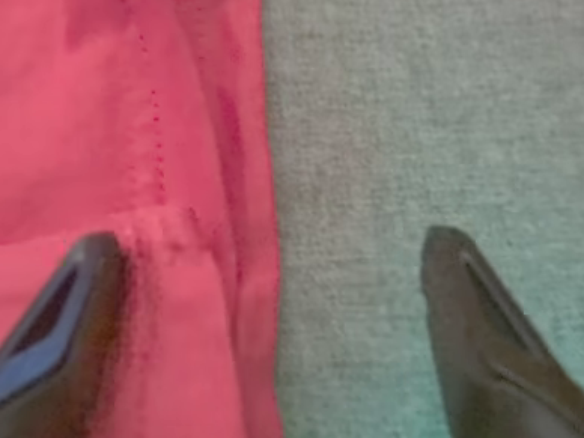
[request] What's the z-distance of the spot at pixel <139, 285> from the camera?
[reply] 10.7 centimetres
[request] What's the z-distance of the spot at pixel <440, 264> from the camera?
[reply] 9.7 centimetres
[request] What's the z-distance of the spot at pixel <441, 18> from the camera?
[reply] 13.5 centimetres
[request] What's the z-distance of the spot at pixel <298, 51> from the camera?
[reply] 13.1 centimetres
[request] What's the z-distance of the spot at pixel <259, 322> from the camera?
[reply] 11.0 centimetres
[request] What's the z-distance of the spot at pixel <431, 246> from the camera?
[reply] 10.1 centimetres
